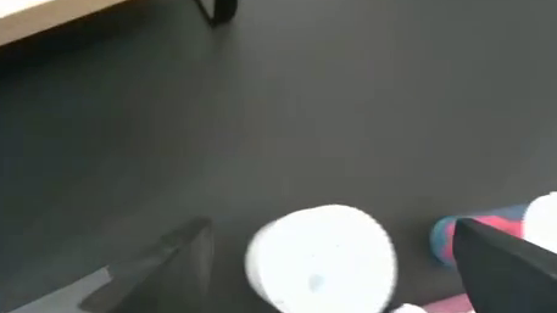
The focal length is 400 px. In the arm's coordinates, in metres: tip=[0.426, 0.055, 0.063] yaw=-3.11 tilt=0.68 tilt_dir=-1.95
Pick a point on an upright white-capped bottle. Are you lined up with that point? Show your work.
Upright white-capped bottle: pixel (321, 270)
Going straight down, the gripper lands at: (284, 246)
Offset right in the image ≈ -0.007 m, ignoring height (the point only appears right of the landing spot because of the viewpoint)
Offset up in the image ≈ -0.010 m
Image right, in the arm's axes = (cos(yaw), sin(yaw)) = (cos(-3.11), sin(-3.11)) = (-1.000, -0.032)
Image up, in the arm's axes = (-sin(yaw), cos(yaw)) = (0.032, -1.000)
Move = offset right · image right + offset up · image up = -0.007 · (-1.000, -0.032) + (-0.010) · (0.032, -1.000) = (0.007, 0.010) m
Goal = tip + move = (0.426, 0.055) + (0.007, 0.010) = (0.433, 0.065) m
Length of the move = √(0.007² + 0.010²) = 0.012 m
Lined up (within 0.02 m)? 0.012 < 0.02, so yes
